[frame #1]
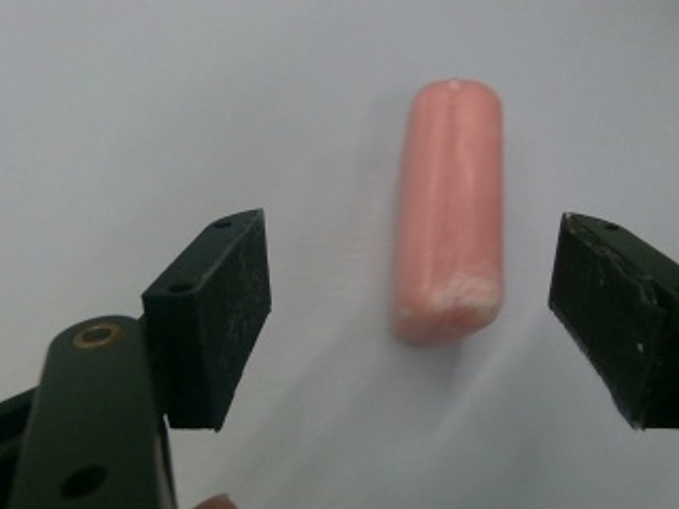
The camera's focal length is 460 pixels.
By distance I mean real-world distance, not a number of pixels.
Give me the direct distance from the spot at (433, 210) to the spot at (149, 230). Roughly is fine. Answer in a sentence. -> Between the spot at (433, 210) and the spot at (149, 230), the distance is 116 millimeters.
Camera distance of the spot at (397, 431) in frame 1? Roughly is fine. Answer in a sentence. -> The spot at (397, 431) in frame 1 appears at a camera distance of 158 millimeters.
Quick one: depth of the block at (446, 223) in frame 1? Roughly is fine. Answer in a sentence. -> Relative to the camera, the block at (446, 223) in frame 1 sits at a depth of 125 millimeters.
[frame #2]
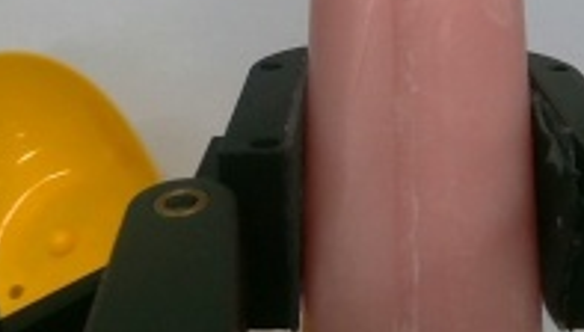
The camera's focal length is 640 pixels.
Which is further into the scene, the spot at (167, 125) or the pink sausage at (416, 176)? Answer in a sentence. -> Checking the spot at (167, 125) against the pink sausage at (416, 176), the farther from the camera turns out to be the spot at (167, 125).
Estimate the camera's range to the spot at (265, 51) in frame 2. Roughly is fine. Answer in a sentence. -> The spot at (265, 51) in frame 2 lies at roughly 237 millimeters from the camera.
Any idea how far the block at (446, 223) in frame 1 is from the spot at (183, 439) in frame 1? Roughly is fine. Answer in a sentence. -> The actual distance between the block at (446, 223) in frame 1 and the spot at (183, 439) in frame 1 is close to 115 millimeters.
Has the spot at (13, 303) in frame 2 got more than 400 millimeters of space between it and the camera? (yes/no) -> No.
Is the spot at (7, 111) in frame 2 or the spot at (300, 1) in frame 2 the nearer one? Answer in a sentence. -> Between the spot at (300, 1) in frame 2 and the spot at (7, 111) in frame 2, the nearer to the camera turns out to be the spot at (7, 111) in frame 2.
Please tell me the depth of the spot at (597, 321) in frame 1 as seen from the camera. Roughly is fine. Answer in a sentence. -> Relative to the camera, the spot at (597, 321) in frame 1 sits at a depth of 86 millimeters.
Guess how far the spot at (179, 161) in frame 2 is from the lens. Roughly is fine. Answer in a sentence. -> The spot at (179, 161) in frame 2 sits 225 millimeters from the camera.
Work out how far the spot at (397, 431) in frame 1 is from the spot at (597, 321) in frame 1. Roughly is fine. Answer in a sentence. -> The direct distance between the spot at (397, 431) in frame 1 and the spot at (597, 321) in frame 1 works out to 92 millimeters.
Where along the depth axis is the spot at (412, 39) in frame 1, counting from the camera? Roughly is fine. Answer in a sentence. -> By my estimate, the spot at (412, 39) in frame 1 is 208 millimeters from the camera.
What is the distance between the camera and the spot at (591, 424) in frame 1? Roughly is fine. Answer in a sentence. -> The distance from the camera to the spot at (591, 424) in frame 1 is 155 millimeters.
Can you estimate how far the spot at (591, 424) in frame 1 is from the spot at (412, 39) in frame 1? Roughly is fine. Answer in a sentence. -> A straight line from the spot at (412, 39) in frame 1 to the spot at (591, 424) in frame 1 would be 177 millimeters long.
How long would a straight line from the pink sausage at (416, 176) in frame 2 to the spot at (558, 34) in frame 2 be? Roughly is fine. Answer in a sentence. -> Between the pink sausage at (416, 176) in frame 2 and the spot at (558, 34) in frame 2, the distance is 189 millimeters.
